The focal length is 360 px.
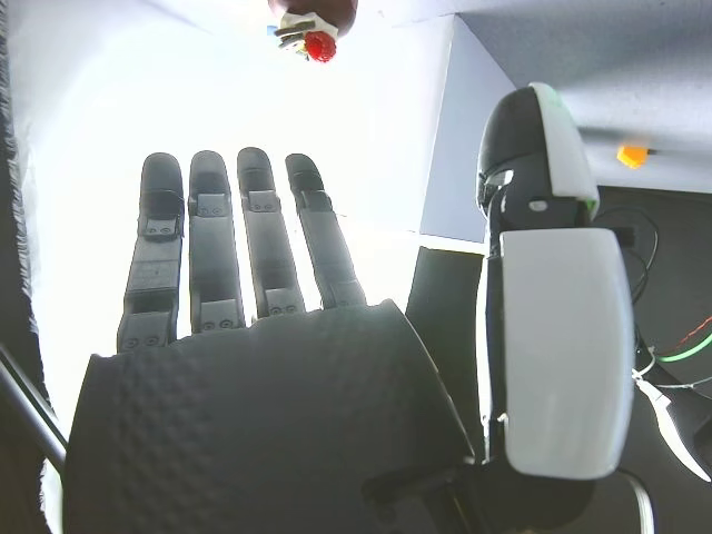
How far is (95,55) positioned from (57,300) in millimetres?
232

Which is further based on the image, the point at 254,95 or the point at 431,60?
the point at 254,95

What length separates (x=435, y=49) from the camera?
0.27m

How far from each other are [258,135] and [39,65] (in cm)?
20.7

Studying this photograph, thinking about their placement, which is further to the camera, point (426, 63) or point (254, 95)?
point (254, 95)

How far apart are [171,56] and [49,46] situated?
0.10 meters

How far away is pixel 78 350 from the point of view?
1.136ft

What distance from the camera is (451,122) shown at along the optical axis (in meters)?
0.29

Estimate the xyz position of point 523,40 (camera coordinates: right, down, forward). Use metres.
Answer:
(0.133, -0.199, 0.276)

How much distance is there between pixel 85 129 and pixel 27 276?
0.14m

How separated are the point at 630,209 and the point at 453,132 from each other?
76.2cm

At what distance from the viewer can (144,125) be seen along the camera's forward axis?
344 mm

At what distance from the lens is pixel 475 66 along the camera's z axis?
29.5 centimetres

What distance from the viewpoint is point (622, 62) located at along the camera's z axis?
10.93 inches

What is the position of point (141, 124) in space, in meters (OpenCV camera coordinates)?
(-0.215, -0.162, 0.342)

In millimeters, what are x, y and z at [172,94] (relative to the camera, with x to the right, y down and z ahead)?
(-189, -197, 352)

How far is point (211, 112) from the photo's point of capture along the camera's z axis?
1.246ft

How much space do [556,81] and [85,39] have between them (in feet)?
1.46

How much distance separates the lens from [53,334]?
33.1 centimetres

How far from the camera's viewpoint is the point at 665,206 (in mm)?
769
